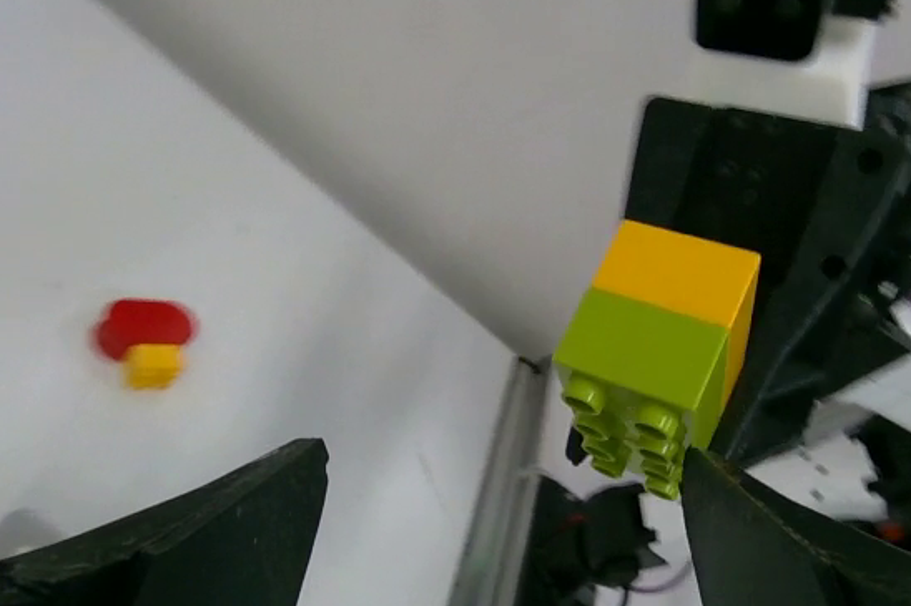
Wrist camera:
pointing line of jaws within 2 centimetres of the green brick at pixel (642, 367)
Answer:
No.
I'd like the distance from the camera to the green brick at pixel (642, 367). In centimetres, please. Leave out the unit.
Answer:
13.8
